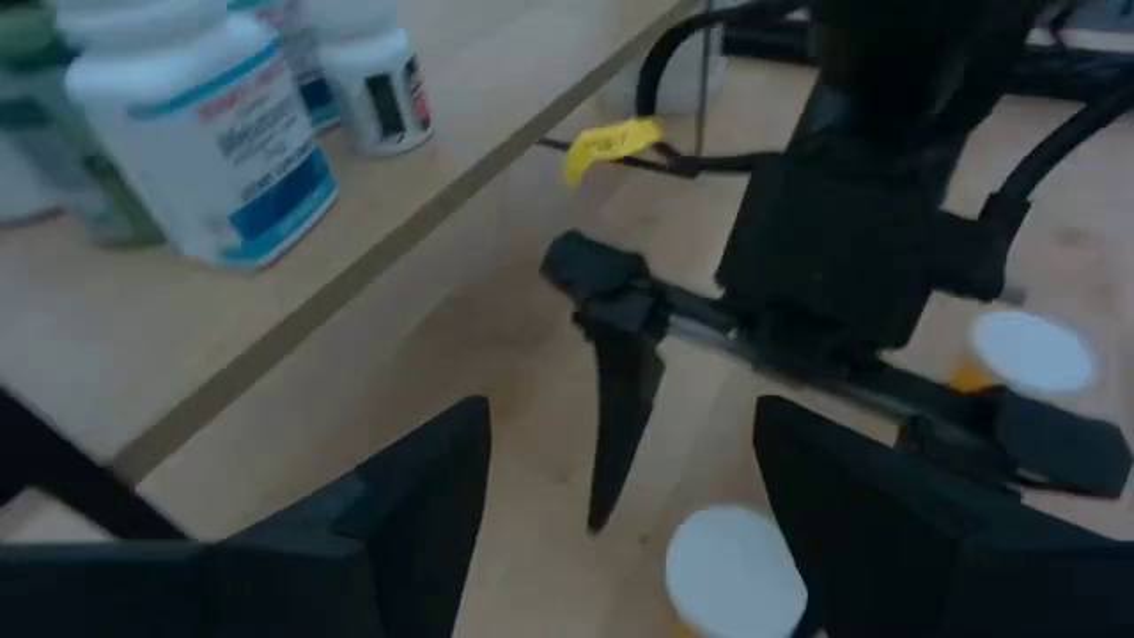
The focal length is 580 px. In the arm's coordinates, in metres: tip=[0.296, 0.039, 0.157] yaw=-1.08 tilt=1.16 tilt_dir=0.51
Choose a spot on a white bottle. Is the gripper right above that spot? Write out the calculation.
White bottle: at (183, 91)
Spot straight below the gripper: below the picture
Error right in the picture ≈ -0.107 m
Error up in the picture ≈ 0.078 m
Picture right, in the arm's axes = (cos(yaw), sin(yaw)) = (cos(-1.08), sin(-1.08)) = (0.471, -0.882)
Picture up, in the arm's axes = (-sin(yaw), cos(yaw)) = (0.882, 0.471)
Move = error right * picture right + error up * picture up = -0.107 * (0.471, -0.882) + 0.078 * (0.882, 0.471) = (0.018, 0.131) m
New position = tip + move = (0.296, 0.039) + (0.018, 0.131) = (0.314, 0.170) m
Distance to move = sqrt(0.018^2 + 0.131^2) = 0.132 m
Lined up (within 0.02 m)? 0.132 >= 0.02, so no
